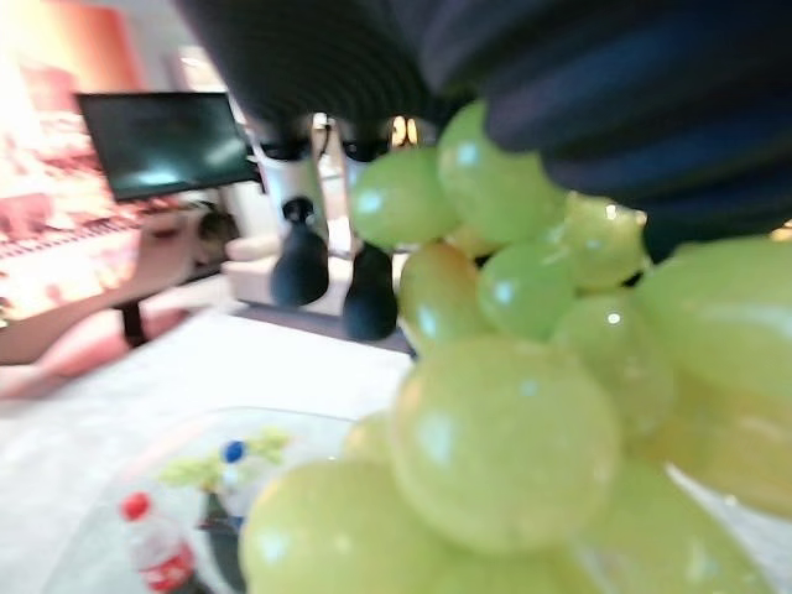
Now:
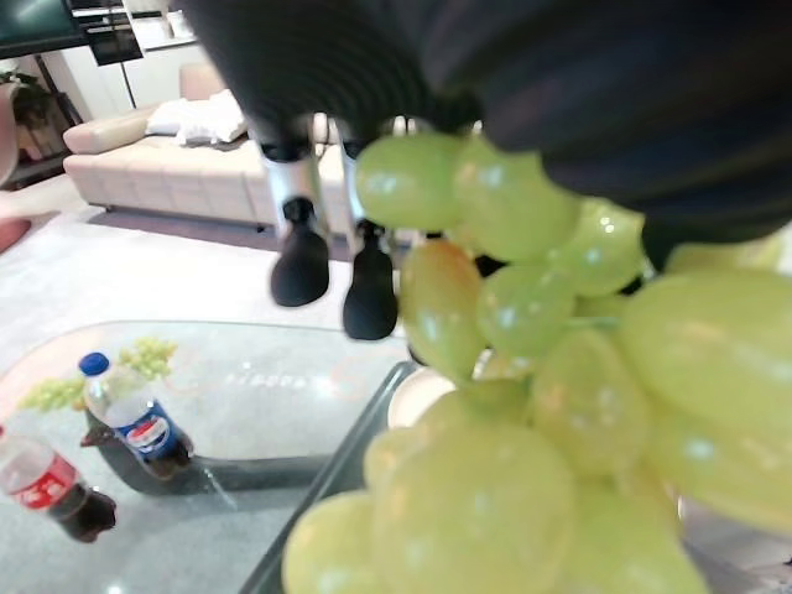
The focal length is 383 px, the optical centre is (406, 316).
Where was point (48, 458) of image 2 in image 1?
[174, 541]
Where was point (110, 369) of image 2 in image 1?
[242, 457]
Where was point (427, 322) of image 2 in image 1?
moved
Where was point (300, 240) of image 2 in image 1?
on the gripper
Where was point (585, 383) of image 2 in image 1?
moved
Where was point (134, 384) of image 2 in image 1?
[257, 476]
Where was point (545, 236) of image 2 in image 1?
moved
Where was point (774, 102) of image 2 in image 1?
on the gripper
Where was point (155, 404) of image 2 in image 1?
hidden
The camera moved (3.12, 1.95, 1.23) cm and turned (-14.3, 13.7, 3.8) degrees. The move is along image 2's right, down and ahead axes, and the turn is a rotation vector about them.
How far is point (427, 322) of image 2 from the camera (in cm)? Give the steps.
Match in image 1: it moved, so can't triangulate
Estimated depth ≈ 9.3 cm
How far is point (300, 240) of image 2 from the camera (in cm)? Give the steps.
Match in image 1: it moves with the camera, so can't triangulate
Estimated depth ≈ 10.9 cm
